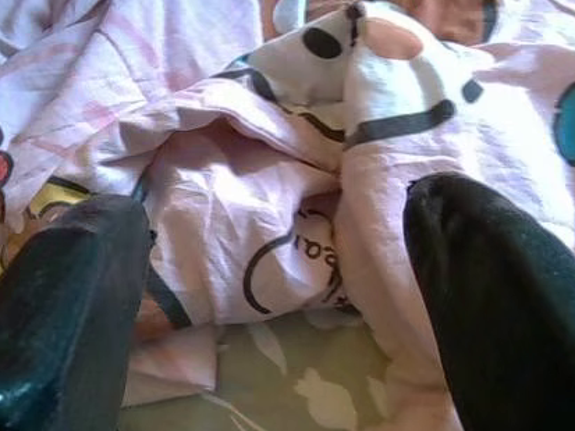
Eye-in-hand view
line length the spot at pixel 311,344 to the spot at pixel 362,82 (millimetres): 149
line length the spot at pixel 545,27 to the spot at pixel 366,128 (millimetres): 212
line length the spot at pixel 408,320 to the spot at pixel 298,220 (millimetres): 79
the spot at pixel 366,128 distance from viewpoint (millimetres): 285
